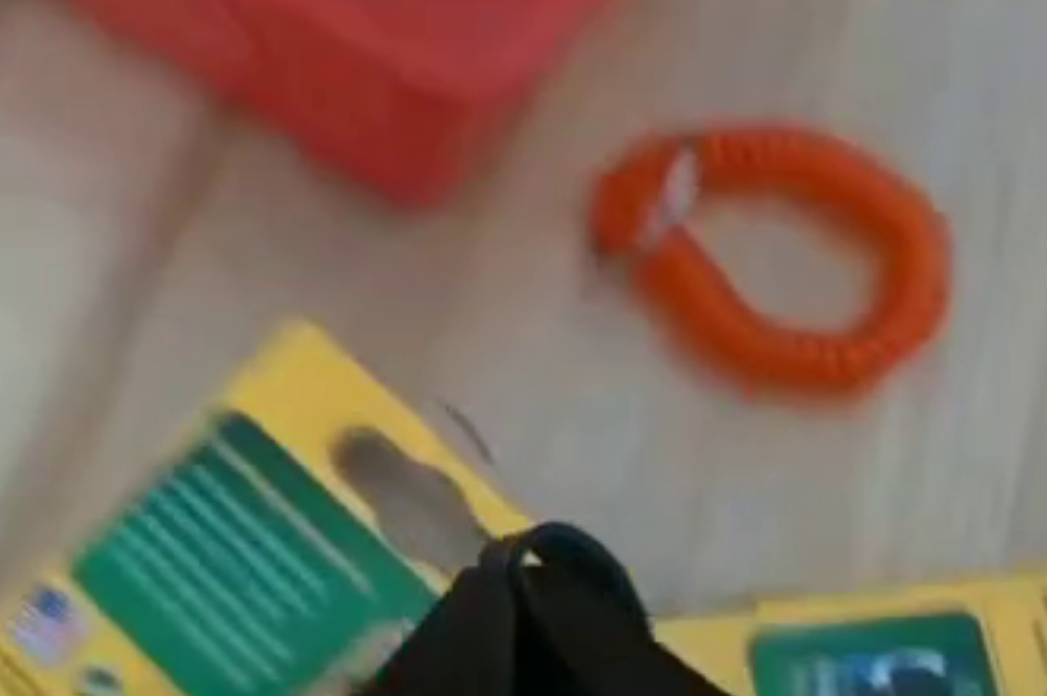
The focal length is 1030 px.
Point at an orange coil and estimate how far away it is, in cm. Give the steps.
Location: (792, 162)
Edges: (631, 259), (947, 259)
Span in pixels = 947 − 631 = 316 px
Actual span ≈ 5.1 cm
Distance = focal length × actual span / span in pixels = 1030 × 5.1 / 316 = 16.6 cm
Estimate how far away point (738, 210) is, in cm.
17.4
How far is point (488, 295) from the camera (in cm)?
16.9
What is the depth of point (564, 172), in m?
0.18
